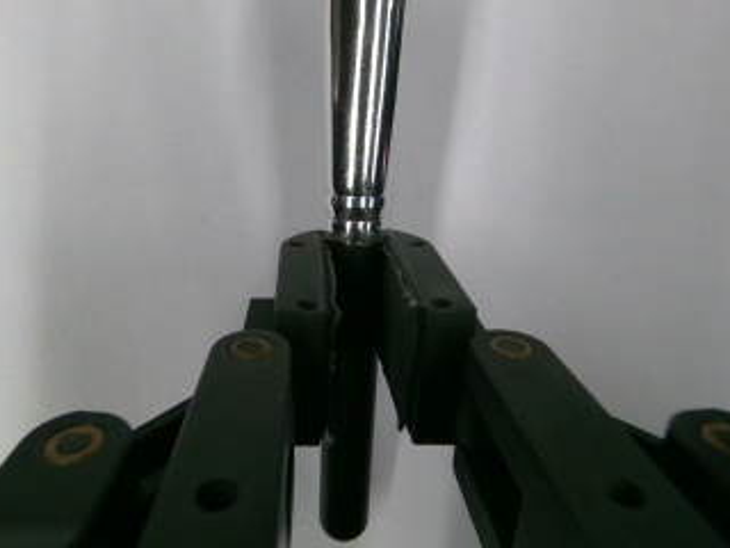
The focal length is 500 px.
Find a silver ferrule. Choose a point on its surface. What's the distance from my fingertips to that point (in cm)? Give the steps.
Where the fingertips would meet: at (363, 283), depth ~ 11.2 cm
Silver ferrule: at (370, 119), depth ~ 9.1 cm
Ahead = object depth - fingertip depth = 9.1 - 11.2 = -2.1 cm
Right of the fingertips ~ -0.1 cm
Down from the fingertips ~ -3.0 cm
Distance = sqrt(ahead**2 + right**2 + down**2) = sqrt((-2.1)**2 + (-0.1)**2 + (-3.0)**2) = 3.7 cm
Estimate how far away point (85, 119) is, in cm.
12.5
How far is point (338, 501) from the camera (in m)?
0.104
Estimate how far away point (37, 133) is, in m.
0.125
